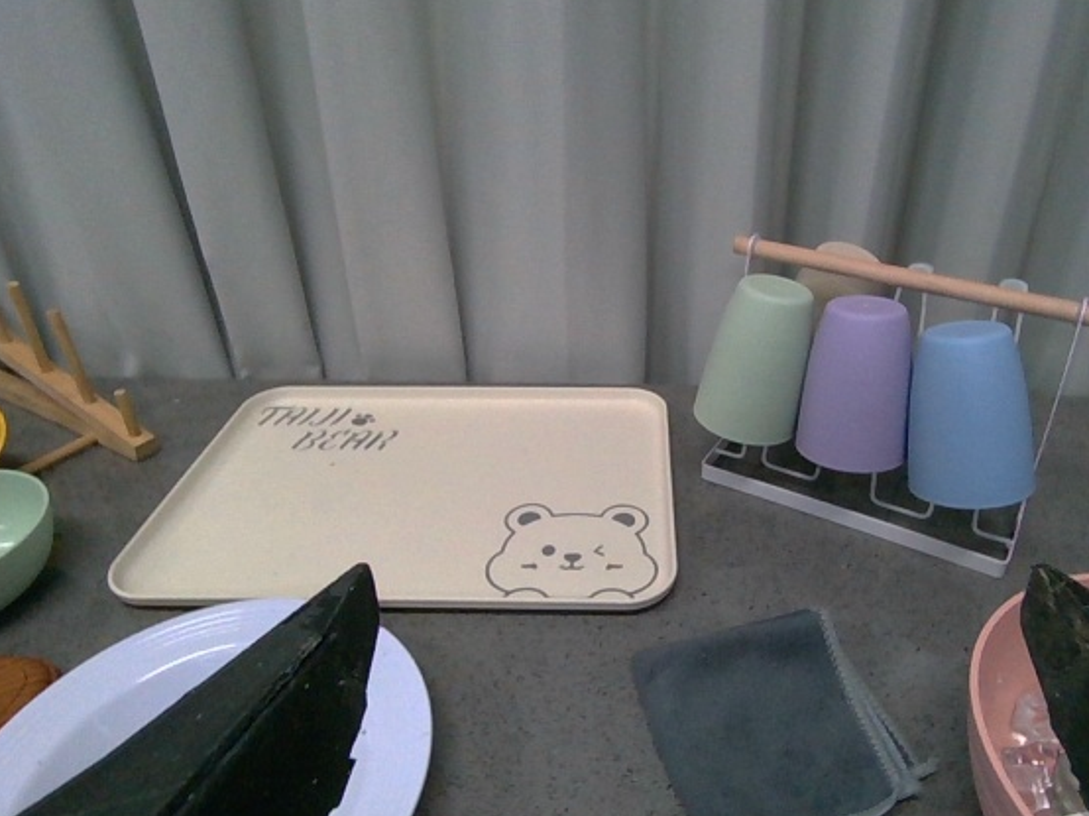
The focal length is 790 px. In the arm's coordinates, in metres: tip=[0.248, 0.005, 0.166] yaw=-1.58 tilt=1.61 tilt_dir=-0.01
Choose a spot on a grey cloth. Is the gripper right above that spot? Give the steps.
Grey cloth: at (779, 748)
Spot straight below the gripper: below the image
Offset right in the image ≈ 0.067 m
Offset up in the image ≈ 0.200 m
Image right, in the arm's axes = (cos(yaw), sin(yaw)) = (cos(-1.58), sin(-1.58)) = (-0.009, -1.000)
Image up, in the arm's axes = (-sin(yaw), cos(yaw)) = (1.000, -0.009)
Move = offset right * image right + offset up * image up = 0.067 * (-0.009, -1.000) + 0.200 * (1.000, -0.009) = (0.199, -0.069) m
Goal = tip + move = (0.248, 0.005) + (0.199, -0.069) = (0.447, -0.064) m
Length of the move = sqrt(0.199^2 + (-0.069)^2) = 0.211 m
Lined up (within 0.02 m)? 0.211 >= 0.02, so no
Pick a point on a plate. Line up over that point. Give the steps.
Plate: at (114, 693)
Spot straight below the gripper: below the image
Offset right in the image ≈ -0.285 m
Offset up in the image ≈ 0.215 m
Image right, in the arm's axes = (cos(yaw), sin(yaw)) = (cos(-1.58), sin(-1.58)) = (-0.009, -1.000)
Image up, in the arm's axes = (-sin(yaw), cos(yaw)) = (1.000, -0.009)
Move = offset right * image right + offset up * image up = -0.285 * (-0.009, -1.000) + 0.215 * (1.000, -0.009) = (0.218, 0.283) m
Goal = tip + move = (0.248, 0.005) + (0.218, 0.283) = (0.466, 0.288) m
Length of the move = sqrt(0.218^2 + 0.283^2) = 0.357 m
Lined up to begin with (within 0.02 m)? 0.357 >= 0.02, so no
